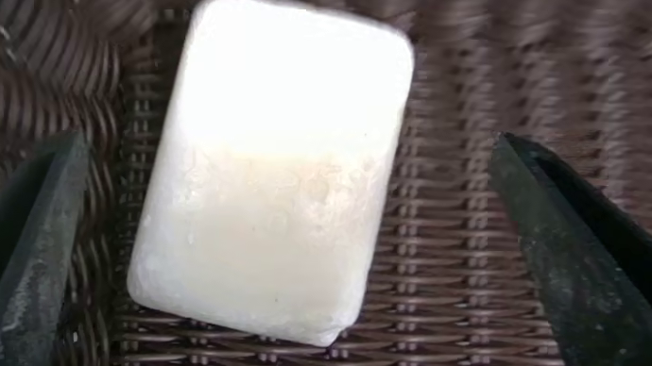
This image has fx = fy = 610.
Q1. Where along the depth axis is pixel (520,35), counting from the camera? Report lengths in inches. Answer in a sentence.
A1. Pixel (520,35) has a depth from the camera of 7.8in.

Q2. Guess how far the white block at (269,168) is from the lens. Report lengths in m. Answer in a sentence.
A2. The white block at (269,168) sits 0.155m from the camera.

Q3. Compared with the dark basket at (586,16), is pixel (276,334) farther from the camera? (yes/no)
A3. No.

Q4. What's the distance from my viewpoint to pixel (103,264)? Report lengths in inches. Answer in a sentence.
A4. From where the picture was taken, pixel (103,264) is about 6.8in away.

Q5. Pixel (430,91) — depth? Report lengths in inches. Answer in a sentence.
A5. From where the picture was taken, pixel (430,91) is about 7.8in away.

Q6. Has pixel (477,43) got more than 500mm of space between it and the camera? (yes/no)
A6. No.

